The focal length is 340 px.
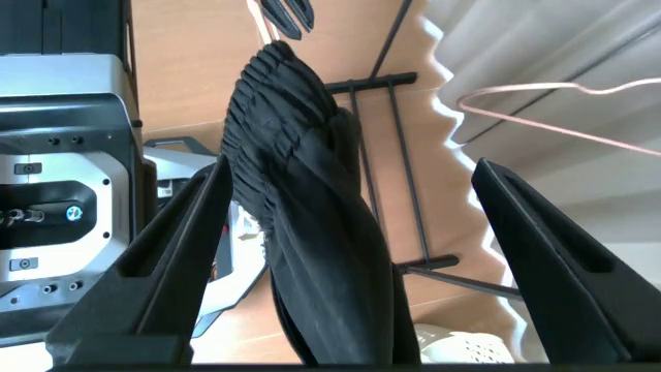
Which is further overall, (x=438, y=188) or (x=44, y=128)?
(x=438, y=188)

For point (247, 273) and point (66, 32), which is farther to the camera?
point (247, 273)

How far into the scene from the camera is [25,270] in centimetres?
36.4

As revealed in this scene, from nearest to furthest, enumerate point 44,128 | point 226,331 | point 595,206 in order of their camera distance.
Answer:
point 44,128 → point 595,206 → point 226,331

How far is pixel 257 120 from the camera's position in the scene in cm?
15.4

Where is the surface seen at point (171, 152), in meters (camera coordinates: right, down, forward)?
(-0.497, -0.111, 1.060)

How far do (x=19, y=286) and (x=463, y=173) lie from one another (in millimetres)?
1356

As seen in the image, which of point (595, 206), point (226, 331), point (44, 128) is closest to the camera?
point (44, 128)

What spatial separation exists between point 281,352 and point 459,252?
0.78 meters

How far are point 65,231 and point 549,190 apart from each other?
49.64 inches

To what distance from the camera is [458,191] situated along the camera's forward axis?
1.35 meters

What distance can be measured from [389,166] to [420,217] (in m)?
0.24

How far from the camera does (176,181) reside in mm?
1028

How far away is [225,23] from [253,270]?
962mm

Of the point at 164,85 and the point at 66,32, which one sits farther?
the point at 164,85

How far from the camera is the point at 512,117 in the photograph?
1.07 meters

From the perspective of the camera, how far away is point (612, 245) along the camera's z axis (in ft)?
2.86

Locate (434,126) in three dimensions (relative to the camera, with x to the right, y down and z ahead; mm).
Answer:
(447, -253, 1389)

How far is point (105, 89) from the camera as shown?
0.40 metres

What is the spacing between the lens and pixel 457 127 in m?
1.40

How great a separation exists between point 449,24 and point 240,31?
0.90 meters

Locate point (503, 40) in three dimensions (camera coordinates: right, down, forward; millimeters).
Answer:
(593, -493, 1108)

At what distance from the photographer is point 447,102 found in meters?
1.41
